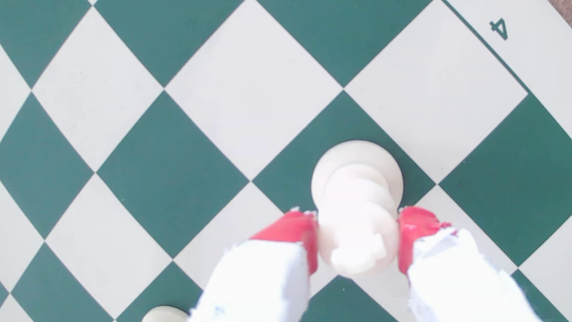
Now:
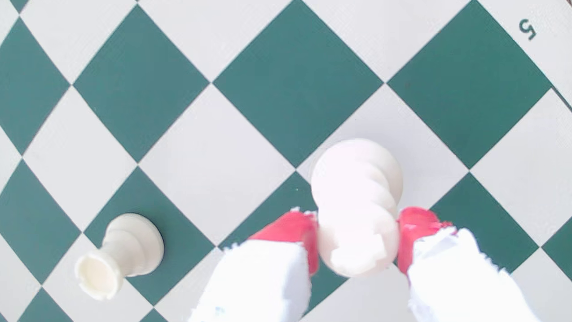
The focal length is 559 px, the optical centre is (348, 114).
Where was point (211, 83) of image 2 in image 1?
[250, 182]
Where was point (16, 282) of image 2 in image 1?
out of view
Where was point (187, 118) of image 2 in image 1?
[225, 215]
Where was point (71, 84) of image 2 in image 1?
[94, 172]
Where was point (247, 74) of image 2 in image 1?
[290, 174]
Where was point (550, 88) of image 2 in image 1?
out of view
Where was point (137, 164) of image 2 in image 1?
[172, 259]
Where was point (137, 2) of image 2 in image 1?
[163, 88]
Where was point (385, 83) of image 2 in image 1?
[436, 184]
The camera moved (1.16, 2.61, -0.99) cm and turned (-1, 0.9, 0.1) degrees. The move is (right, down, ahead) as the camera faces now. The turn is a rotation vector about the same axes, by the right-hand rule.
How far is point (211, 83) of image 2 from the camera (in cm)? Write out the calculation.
Match in image 1: (250, 182)
Lens distortion: small
Without the rotation = (250, 182) rotated by (1, -0.9, -0.1) degrees = (241, 172)
Parallax in y = 172 - 83 = 89 px
Pixels from centre = 172 - 114 = 58 px
Depth = (focal length * move down - pixels from centre * move ahead) / parallax = (559 * 2.61 - 58 * (-0.99)) / 89 = (1458.99 - (-57.42)) / 89 = 1516.41 / 89 = 17.0 cm
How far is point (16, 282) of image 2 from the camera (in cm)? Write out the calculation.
Match in image 1: out of view, so can't triangulate
Estimated depth ~ 18.0 cm
